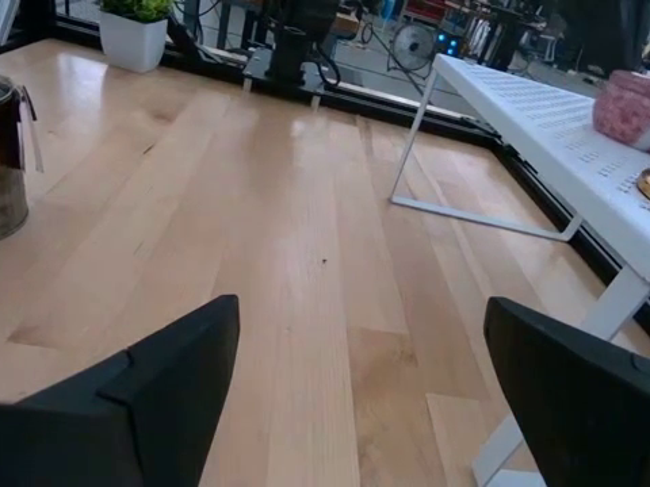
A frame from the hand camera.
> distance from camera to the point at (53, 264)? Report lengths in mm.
275 millimeters.
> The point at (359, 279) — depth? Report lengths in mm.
345 millimeters.
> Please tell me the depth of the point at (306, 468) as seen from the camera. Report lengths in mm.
210 millimeters.
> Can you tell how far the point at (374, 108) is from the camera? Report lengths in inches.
28 inches.
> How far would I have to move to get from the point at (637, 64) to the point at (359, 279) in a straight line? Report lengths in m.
0.26 meters.
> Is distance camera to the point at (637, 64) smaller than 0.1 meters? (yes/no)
No.
